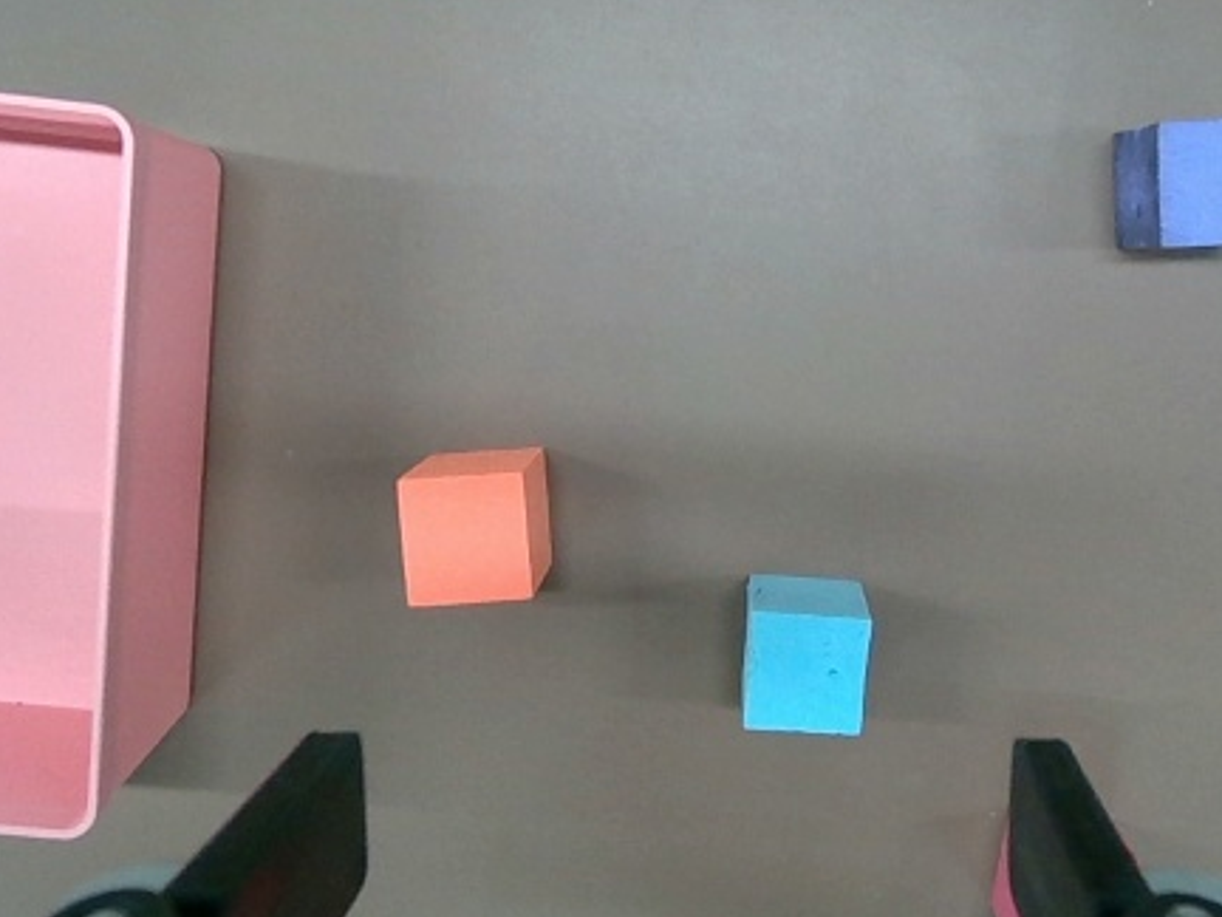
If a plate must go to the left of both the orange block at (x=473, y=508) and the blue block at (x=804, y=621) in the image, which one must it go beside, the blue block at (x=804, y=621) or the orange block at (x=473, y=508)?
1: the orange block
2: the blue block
1

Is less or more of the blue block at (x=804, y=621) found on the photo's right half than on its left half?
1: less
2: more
2

